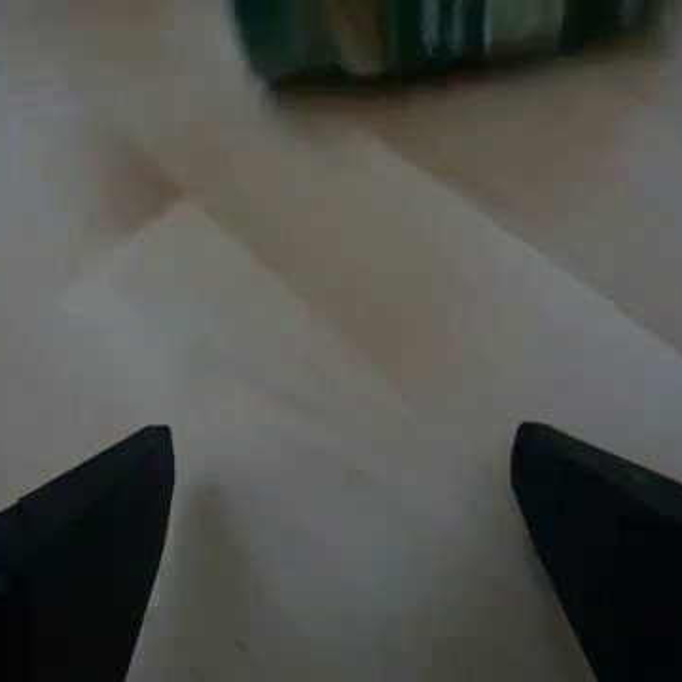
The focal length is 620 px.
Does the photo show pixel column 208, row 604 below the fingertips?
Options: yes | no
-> yes
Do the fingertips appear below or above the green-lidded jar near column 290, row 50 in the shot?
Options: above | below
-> below
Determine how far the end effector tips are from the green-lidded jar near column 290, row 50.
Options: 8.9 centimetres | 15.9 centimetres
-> 8.9 centimetres
